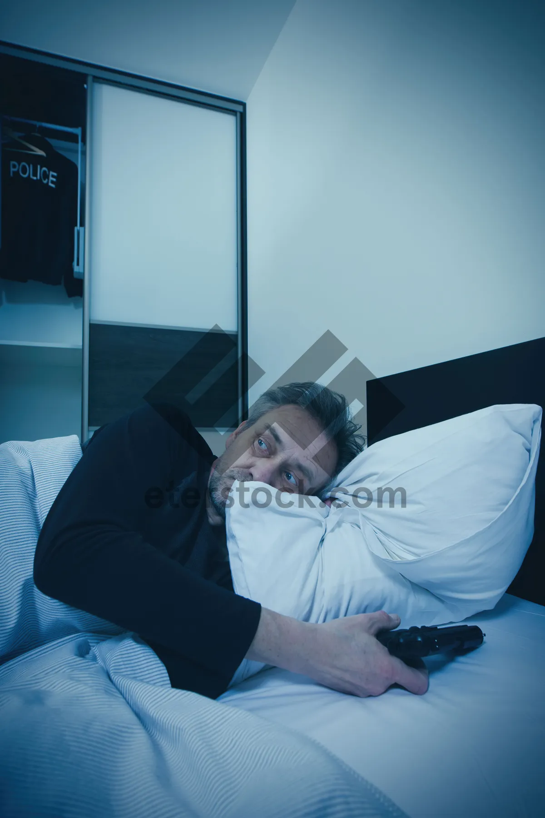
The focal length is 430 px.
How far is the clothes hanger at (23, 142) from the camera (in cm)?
210.0
